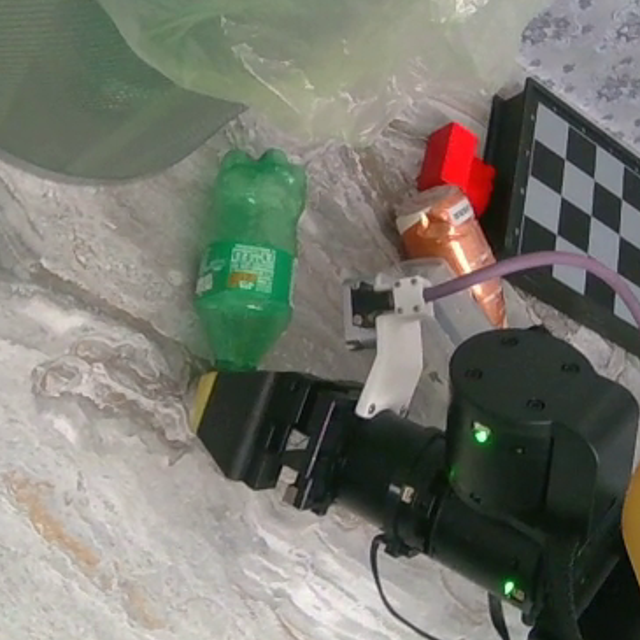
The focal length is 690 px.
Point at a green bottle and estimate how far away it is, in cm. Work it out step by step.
Pixel: (246, 277)
Edge pixels: (205, 254), (293, 264)
Size in pixels = sqrt((293 - 205)**2 + (264 - 254)**2) = 89 px
Physical size ~ 5.4 cm
Depth = focal length * physical size / size in pixels = 690 * 5.4 / 89 = 41.9 cm
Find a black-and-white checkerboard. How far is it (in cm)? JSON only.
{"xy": [572, 190], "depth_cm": 61.5}
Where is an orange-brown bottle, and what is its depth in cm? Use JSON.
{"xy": [437, 223], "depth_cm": 50.1}
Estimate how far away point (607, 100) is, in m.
0.74
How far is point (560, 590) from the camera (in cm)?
26.6
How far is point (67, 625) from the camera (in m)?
0.37
